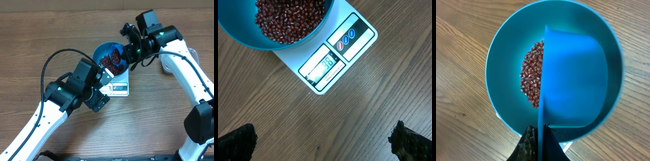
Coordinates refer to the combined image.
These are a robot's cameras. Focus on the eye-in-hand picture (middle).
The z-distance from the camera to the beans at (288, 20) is 22.6 centimetres.
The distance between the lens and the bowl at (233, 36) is 18.3 centimetres.
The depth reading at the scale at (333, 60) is 25.4 centimetres.
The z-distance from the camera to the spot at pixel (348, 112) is 26.6 centimetres.
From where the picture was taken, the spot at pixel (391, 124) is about 25.7 centimetres away.
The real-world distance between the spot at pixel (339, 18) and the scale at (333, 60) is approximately 7.3 centimetres.
